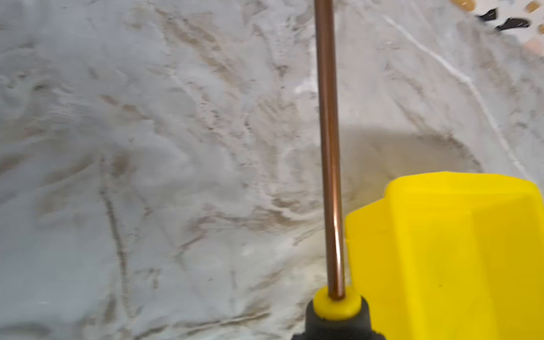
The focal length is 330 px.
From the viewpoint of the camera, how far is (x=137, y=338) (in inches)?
8.13

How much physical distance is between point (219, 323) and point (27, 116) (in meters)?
0.157

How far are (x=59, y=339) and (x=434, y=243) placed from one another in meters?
0.273

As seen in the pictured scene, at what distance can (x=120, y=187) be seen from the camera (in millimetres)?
224

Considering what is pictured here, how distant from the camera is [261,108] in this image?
0.270m

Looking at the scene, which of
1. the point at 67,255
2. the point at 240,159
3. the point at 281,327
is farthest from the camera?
the point at 240,159

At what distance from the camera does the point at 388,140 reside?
30.6cm

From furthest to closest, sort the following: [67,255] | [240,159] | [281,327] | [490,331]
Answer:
[490,331] → [240,159] → [281,327] → [67,255]

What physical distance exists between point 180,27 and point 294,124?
10.7 centimetres

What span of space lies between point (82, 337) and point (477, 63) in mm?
476

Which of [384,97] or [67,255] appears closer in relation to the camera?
[67,255]

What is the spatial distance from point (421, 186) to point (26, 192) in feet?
0.753

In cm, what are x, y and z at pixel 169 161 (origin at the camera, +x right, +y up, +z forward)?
(-6.4, 0.6, 23.7)

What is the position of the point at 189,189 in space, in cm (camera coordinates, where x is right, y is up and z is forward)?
(-5.1, -1.2, 23.6)

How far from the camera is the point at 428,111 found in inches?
13.28

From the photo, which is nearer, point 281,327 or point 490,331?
point 281,327

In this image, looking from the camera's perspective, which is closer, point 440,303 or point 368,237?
point 368,237

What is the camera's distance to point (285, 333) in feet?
0.758

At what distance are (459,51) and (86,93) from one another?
0.401 m

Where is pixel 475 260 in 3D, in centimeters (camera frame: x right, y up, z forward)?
(20.4, -8.6, 29.9)

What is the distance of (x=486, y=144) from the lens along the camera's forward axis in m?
0.359

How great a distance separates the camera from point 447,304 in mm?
274

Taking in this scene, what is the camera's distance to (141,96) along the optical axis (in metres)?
0.242
